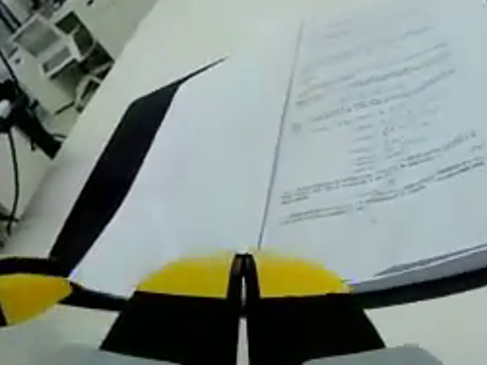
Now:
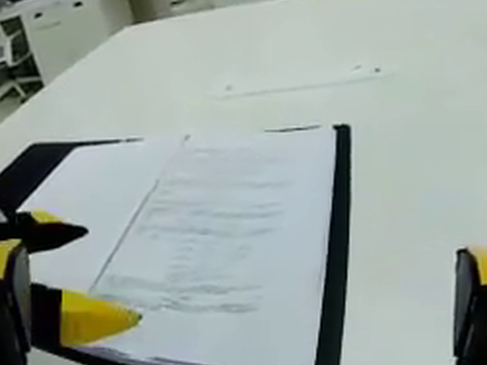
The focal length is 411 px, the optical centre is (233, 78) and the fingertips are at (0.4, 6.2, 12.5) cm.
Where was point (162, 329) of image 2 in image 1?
[378, 229]
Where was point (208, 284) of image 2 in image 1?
[408, 156]
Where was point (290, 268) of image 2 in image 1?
out of view
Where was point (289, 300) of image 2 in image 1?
out of view
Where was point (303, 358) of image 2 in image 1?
out of view
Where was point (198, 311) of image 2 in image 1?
[413, 190]
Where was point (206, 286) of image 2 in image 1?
[407, 159]
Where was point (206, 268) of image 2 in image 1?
[397, 139]
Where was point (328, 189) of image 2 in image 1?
out of view
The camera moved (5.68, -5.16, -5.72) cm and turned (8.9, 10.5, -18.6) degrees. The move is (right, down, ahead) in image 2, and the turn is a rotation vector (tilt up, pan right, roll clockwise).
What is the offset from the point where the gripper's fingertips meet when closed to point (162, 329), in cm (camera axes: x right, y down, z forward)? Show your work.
In image 1: (378, 229)
Lens distortion: too large to triangulate
Estimated depth ~ 24.5 cm
Right of the camera ~ -5.0 cm
Down from the camera ~ 17.5 cm
From the fingertips = (right, down, depth) - fingertips = (-5.0, 17.5, 24.5) - (0.4, 6.2, 12.5) = (-5.4, 11.3, 12.0) cm
Would closing now pinch that exact spot? no
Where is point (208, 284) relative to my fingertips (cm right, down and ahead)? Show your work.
In image 1: (408, 156)
Lens distortion: too large to triangulate
Estimated depth ~ 27.9 cm
Right of the camera ~ -1.9 cm
Down from the camera ~ 15.4 cm
From the fingertips = (right, down, depth) - fingertips = (-1.9, 15.4, 27.9) - (0.4, 6.2, 12.5) = (-2.3, 9.2, 15.4) cm
Would closing now pinch that exact spot? no
